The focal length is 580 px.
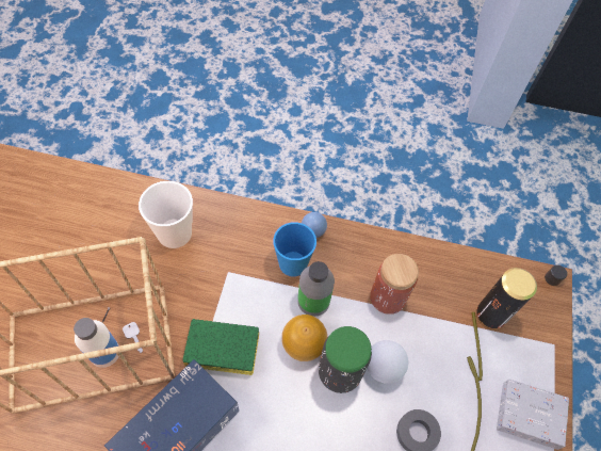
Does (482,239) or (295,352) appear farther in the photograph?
(482,239)

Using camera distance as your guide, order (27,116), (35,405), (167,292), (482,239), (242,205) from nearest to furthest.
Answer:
(35,405)
(167,292)
(242,205)
(482,239)
(27,116)

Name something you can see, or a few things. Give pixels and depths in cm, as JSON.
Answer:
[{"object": "sponge", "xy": [222, 347], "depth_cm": 92.0}, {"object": "box", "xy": [533, 414], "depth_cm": 89.0}, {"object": "cup", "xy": [294, 247], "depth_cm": 102.9}, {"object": "can", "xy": [506, 298], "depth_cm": 88.7}]

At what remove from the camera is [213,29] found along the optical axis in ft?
7.349

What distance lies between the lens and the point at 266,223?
107.0cm

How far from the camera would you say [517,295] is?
873mm

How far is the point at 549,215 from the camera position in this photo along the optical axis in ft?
6.166

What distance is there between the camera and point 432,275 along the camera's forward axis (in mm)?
1031

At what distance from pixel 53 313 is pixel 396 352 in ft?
1.858

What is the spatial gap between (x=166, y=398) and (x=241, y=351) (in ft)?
0.446

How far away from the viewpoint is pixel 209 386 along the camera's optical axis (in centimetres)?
85.5

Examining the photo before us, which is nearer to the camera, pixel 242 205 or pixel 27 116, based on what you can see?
pixel 242 205

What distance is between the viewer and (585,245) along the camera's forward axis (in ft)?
6.003

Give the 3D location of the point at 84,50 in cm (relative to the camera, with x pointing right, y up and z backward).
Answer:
(-80.0, 64.7, -215.7)

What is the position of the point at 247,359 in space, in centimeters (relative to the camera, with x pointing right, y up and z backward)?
(-8.3, -21.1, -91.1)

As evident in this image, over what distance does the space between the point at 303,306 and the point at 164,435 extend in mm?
294

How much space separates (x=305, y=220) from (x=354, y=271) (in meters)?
0.125

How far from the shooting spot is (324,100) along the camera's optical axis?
208.3cm
